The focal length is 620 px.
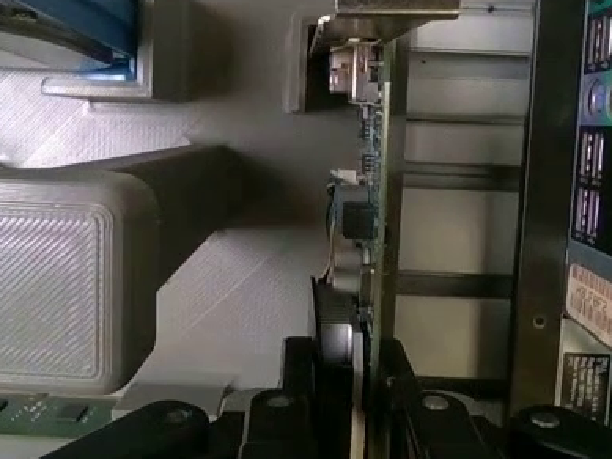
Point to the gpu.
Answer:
(375, 194)

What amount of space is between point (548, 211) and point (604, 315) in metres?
0.039

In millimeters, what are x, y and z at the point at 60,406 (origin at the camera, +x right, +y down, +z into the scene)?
(-89, 64, 227)

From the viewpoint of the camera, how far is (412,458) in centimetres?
10.0

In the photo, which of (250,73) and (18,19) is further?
(250,73)

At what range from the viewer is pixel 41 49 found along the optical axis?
15.4cm

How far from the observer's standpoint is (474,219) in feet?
0.747

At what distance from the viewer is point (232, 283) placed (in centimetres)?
22.8

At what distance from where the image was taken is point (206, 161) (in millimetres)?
187

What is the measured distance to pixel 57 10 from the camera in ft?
0.411

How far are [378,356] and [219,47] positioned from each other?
126 millimetres

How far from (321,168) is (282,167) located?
14 millimetres

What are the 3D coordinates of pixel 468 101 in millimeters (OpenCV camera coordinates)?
(58, -46, 221)

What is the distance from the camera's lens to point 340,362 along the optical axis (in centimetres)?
14.3

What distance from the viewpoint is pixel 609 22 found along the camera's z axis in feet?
0.592

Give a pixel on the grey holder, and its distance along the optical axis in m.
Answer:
[216,272], 0.227 m

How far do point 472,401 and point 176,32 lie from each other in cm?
17.0

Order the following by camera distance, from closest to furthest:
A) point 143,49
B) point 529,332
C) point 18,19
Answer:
point 18,19 → point 143,49 → point 529,332

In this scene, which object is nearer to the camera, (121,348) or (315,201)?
(121,348)
